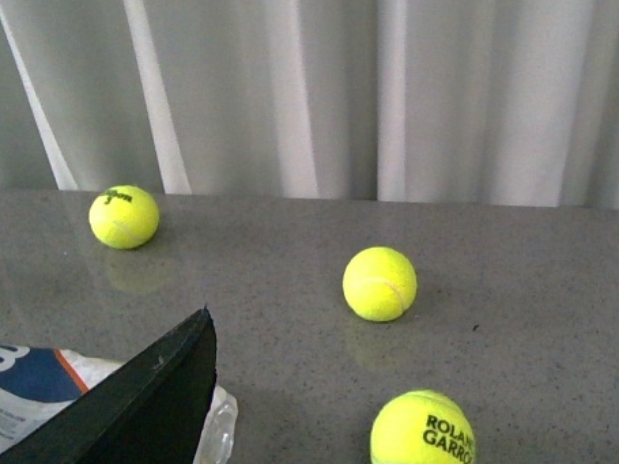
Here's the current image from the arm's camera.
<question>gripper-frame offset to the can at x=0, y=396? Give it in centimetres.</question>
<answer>23.2 to the left, then 18.1 down, then 13.7 forward</answer>
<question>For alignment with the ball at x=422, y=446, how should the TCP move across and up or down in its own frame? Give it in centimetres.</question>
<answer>1.3 to the right, then 22.4 down</answer>
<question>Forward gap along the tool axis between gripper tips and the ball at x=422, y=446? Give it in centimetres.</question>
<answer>13.7</answer>
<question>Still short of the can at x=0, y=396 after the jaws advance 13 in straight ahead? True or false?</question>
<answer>false</answer>
